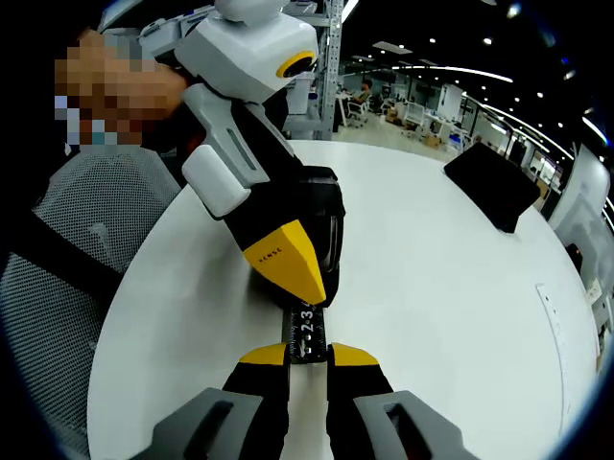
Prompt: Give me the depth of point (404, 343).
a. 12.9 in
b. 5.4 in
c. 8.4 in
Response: b.

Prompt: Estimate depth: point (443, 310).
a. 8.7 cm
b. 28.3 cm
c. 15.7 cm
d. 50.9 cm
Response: c.

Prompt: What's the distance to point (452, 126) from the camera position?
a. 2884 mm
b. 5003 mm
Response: a.

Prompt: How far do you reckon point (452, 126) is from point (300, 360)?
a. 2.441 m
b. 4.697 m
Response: b.

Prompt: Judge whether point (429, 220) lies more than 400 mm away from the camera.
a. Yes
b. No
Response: b.

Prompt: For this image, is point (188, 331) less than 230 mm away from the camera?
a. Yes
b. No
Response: a.

